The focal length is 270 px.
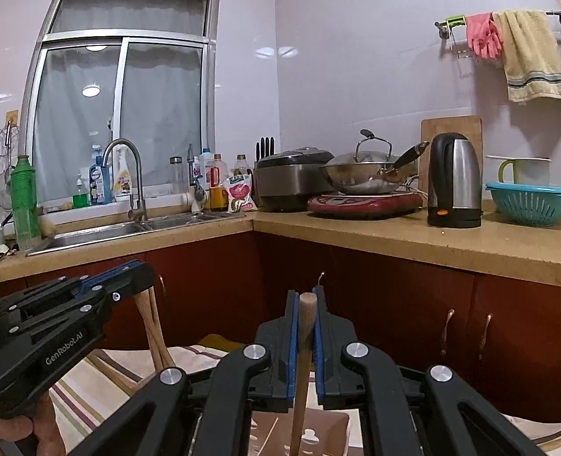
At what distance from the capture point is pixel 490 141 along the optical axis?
70.4cm

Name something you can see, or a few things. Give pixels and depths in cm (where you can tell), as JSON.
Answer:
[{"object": "thicker wooden handle", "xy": [303, 375]}, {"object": "holder", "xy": [316, 450], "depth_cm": 17.3}]

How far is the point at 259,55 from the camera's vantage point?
4.923ft

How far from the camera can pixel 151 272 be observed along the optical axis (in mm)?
175

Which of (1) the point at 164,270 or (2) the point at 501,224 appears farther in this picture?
(1) the point at 164,270

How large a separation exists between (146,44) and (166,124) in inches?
22.24

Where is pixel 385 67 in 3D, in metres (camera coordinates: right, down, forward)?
(0.452, -0.723, 0.991)

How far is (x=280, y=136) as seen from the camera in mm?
1654

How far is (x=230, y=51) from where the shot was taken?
4.523ft

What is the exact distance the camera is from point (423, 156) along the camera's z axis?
2.920 ft

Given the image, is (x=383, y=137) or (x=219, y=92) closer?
(x=383, y=137)

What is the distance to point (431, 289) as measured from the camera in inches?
17.58

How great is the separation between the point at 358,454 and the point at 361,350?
28.3 cm

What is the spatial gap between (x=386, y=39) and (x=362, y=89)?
283mm

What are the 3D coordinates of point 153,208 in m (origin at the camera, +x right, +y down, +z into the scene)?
(-0.618, -0.093, 1.208)

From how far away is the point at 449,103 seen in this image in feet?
2.640

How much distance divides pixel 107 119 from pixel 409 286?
1.560 m

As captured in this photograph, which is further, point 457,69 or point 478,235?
point 457,69
